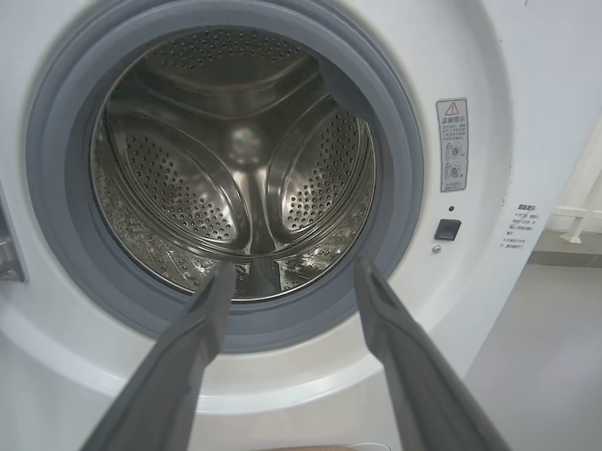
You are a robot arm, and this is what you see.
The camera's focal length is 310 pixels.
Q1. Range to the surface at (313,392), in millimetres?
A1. 363 mm

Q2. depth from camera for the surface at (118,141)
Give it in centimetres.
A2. 47.1 cm

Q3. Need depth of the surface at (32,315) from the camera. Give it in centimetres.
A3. 27.3 cm

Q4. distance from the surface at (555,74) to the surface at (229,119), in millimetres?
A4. 455 mm

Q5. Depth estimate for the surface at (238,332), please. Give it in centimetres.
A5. 33.6 cm

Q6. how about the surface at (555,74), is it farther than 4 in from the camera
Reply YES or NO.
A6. YES

